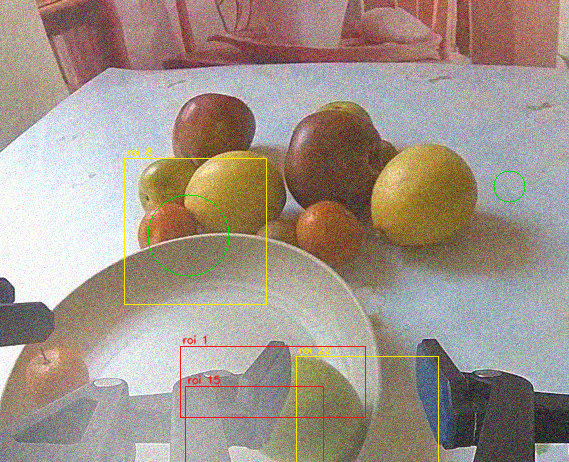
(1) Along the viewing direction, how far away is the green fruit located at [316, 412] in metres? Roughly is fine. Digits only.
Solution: 0.16
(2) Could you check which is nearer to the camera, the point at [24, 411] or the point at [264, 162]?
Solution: point at [24, 411]
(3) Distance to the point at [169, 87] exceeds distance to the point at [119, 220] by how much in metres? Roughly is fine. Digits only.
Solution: 0.20
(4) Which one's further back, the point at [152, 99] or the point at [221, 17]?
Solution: point at [221, 17]
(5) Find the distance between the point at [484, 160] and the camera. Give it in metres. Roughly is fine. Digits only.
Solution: 0.34
